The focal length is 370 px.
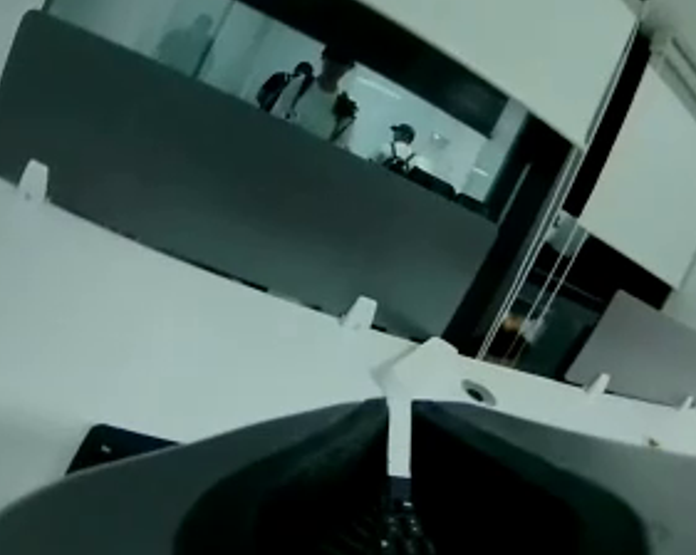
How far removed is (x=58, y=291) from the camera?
35.5cm

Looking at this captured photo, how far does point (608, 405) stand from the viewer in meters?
0.74

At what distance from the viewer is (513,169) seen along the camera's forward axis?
1.05 meters

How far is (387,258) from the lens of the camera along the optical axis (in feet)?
1.86

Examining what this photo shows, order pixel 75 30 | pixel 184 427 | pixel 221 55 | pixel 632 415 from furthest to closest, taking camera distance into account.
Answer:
pixel 221 55 → pixel 632 415 → pixel 75 30 → pixel 184 427

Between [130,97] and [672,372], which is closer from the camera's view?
[130,97]

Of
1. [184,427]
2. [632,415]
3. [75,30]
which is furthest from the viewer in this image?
[632,415]

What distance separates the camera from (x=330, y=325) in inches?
22.90

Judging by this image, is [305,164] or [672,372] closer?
[305,164]

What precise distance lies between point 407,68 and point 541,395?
3.157 ft

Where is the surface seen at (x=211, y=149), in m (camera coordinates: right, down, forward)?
(-0.183, -0.163, 0.466)

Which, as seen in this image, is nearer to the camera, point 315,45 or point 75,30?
point 75,30

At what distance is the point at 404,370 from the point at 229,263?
292mm

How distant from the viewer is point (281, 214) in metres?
0.52

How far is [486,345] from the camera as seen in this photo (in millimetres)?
904

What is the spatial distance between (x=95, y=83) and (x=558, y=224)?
106.2 cm

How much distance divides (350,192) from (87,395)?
1.264ft

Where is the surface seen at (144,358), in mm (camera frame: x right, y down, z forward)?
(-195, 81, 347)

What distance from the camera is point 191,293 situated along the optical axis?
1.595ft

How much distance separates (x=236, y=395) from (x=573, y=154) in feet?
2.97

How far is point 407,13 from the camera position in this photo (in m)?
0.58

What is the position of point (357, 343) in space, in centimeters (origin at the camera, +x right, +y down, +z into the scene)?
(1.4, 10.0, 57.1)

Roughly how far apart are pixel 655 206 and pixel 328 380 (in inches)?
44.61
